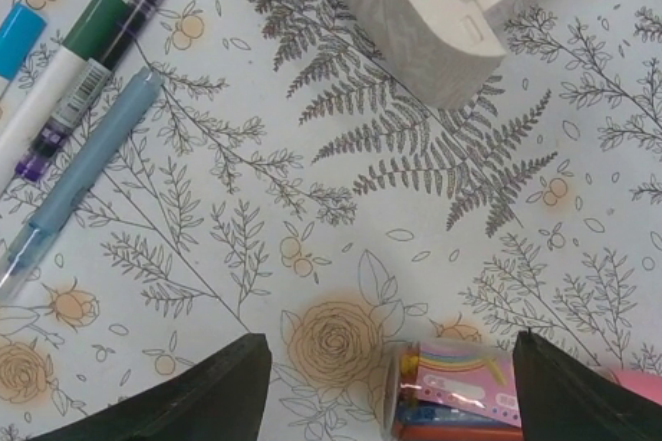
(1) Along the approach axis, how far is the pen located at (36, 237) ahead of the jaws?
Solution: 3.2 in.
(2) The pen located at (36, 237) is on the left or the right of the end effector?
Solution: Left.
